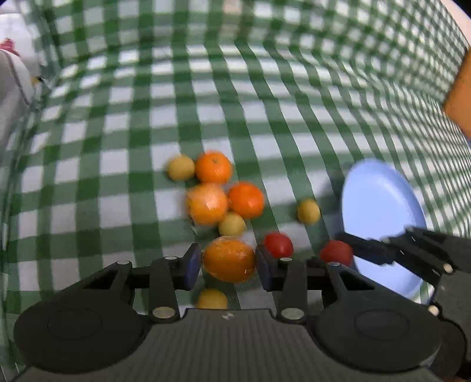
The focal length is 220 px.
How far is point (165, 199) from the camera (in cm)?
20.8
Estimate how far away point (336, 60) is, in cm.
41.1
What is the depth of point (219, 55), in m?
0.32
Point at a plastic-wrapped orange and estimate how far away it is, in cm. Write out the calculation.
Location: (228, 259)
Edge pixels: (221, 280), (236, 239)
Size in the image = sqrt((236 - 221)^2 + (280 - 239)^2) = 44 px
True size ≈ 2.8 cm
Distance from the camera = focal length * true size / size in the image = 220 * 2.8 / 44 = 14.0 cm
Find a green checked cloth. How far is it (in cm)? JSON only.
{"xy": [300, 89], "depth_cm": 32.5}
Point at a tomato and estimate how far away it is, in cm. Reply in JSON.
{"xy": [278, 244], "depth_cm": 19.9}
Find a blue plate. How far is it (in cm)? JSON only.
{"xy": [380, 203], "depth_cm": 25.8}
